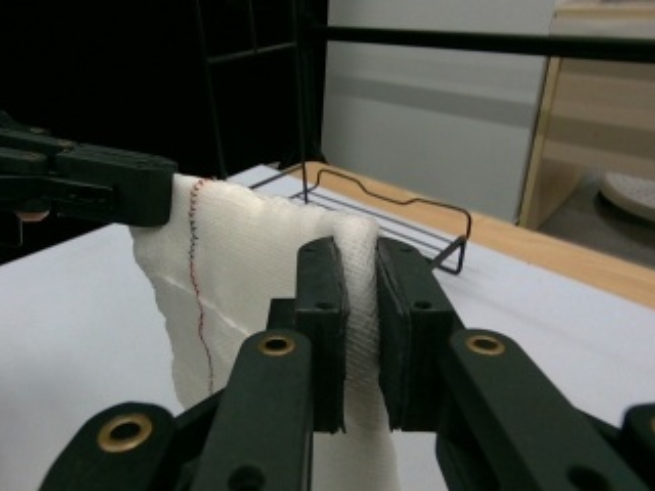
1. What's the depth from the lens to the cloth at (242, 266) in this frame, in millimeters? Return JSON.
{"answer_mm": 145}
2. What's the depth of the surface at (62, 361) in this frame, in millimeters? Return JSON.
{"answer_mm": 341}
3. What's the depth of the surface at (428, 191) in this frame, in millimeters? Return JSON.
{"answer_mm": 1693}
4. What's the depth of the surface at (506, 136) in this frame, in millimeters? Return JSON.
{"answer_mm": 1401}
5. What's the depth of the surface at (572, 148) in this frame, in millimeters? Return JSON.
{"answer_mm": 1325}
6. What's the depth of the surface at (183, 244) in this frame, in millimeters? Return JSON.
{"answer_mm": 165}
